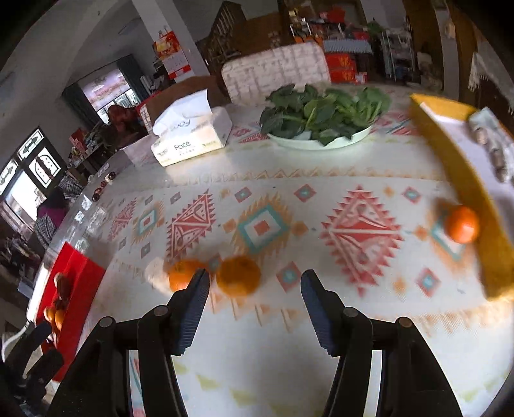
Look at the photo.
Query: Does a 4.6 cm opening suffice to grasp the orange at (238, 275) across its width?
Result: Yes.
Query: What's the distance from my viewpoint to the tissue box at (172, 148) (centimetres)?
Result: ~31.3 cm.
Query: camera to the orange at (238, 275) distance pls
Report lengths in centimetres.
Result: ~13.3 cm.
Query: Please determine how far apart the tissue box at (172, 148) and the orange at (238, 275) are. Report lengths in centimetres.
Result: ~28.0 cm.
